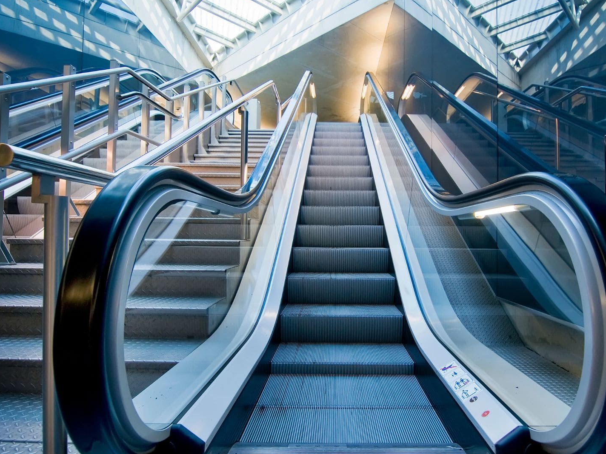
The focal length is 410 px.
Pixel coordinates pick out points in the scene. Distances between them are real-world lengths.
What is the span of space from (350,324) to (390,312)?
0.29 metres

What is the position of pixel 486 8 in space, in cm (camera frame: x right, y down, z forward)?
(161, -192, 345)

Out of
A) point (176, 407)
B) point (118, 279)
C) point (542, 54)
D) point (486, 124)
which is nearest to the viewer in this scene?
point (118, 279)

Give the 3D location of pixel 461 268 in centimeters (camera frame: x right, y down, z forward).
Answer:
(104, 27, 259)

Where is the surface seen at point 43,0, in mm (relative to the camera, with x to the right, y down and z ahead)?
(-3363, -2964, 5599)

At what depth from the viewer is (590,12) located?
84.6 inches

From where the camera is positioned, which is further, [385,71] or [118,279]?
[385,71]

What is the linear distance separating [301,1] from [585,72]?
1389cm

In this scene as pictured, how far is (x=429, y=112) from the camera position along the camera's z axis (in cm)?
546

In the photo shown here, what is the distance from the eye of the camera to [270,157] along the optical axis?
10.7 feet

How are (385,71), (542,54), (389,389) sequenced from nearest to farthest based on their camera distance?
(389,389)
(542,54)
(385,71)

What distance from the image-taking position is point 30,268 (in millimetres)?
2430

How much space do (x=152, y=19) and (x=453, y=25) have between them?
837cm

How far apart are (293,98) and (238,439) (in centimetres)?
467

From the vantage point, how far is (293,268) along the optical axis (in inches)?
128

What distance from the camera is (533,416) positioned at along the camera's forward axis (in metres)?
1.28

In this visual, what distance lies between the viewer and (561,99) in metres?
2.32

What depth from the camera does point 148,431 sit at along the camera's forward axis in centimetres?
118

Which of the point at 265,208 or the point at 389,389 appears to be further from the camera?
the point at 265,208

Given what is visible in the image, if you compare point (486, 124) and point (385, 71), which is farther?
point (385, 71)

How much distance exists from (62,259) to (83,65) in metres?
6.27

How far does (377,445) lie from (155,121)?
612 centimetres

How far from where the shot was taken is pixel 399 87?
324 inches
